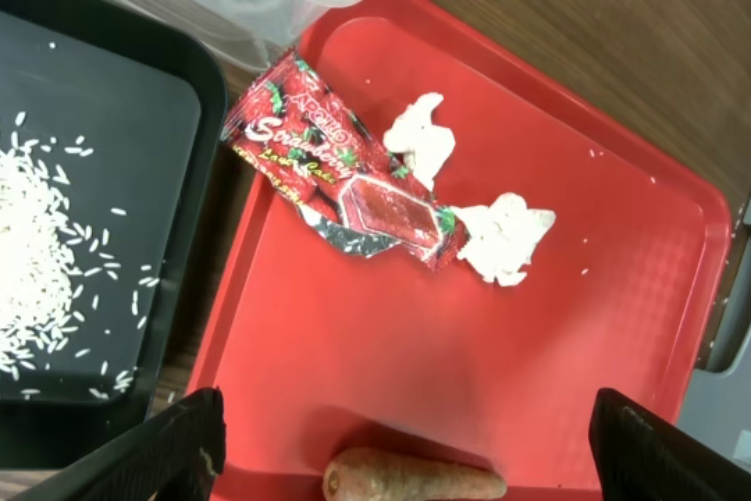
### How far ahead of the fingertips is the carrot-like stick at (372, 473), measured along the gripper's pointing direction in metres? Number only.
0.102

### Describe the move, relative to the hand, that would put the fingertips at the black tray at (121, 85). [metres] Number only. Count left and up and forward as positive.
(+0.133, +0.051, +0.147)

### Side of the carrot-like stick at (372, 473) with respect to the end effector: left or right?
left

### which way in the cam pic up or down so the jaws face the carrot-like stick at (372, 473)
down

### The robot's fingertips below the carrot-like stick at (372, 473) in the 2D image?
no

